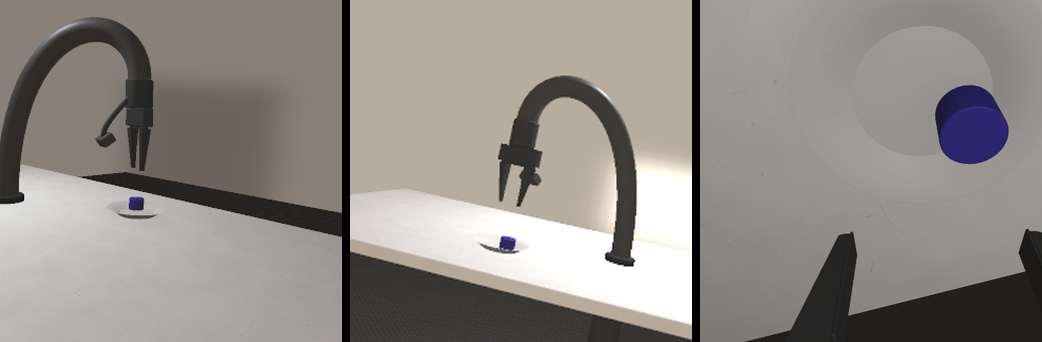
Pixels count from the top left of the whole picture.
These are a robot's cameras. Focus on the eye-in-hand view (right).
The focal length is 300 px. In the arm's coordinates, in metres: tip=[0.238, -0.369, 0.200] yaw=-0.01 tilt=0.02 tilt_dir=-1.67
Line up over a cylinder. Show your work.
Cylinder: at (970, 125)
Spot straight below the gripper: (921, 92)
Gap right in the image ≈ 0.027 m
Gap up in the image ≈ -0.006 m
Image right, in the arm's axes = (cos(yaw), sin(yaw)) = (cos(-0.01), sin(-0.01)) = (1.000, -0.010)
Image up, in the arm's axes = (-sin(yaw), cos(yaw)) = (0.010, 1.000)
Move = gap right × image right + gap up × image up = 0.027 × (1.000, -0.010) + (-0.006) × (0.010, 1.000) = (0.027, -0.006) m
Goal = tip + move = (0.238, -0.369) + (0.027, -0.006) = (0.265, -0.375) m
Distance to move = √(0.027² + (-0.006)²) = 0.028 m
Lined up to begin with (within 0.02 m)? 0.028 ≥ 0.02, so no
